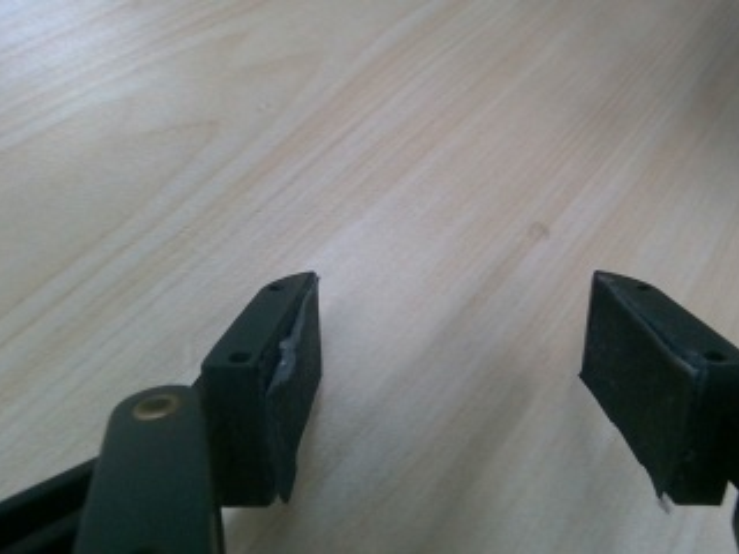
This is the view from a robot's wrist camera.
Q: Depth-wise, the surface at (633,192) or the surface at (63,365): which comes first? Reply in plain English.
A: The nearer one is the surface at (63,365).
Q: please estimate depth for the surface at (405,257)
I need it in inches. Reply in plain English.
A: I'd say 5.2 inches.
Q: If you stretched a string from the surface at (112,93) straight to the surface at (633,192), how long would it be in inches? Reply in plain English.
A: Estimated: 6.2 inches.
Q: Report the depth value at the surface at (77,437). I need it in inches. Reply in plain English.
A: The camera is 4.3 inches from the surface at (77,437).
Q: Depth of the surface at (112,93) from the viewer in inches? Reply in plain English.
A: I'd say 5.8 inches.
